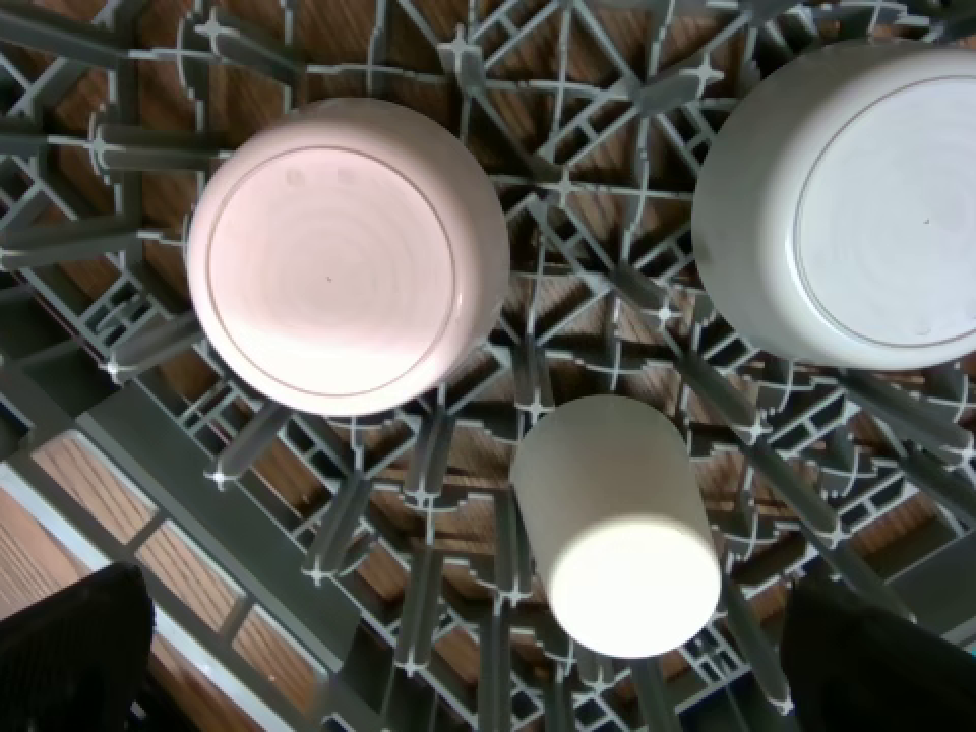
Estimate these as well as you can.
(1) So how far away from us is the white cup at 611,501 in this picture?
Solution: ~21.6 centimetres
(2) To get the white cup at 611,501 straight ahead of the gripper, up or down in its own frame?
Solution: Down
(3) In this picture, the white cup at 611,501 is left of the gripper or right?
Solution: Right
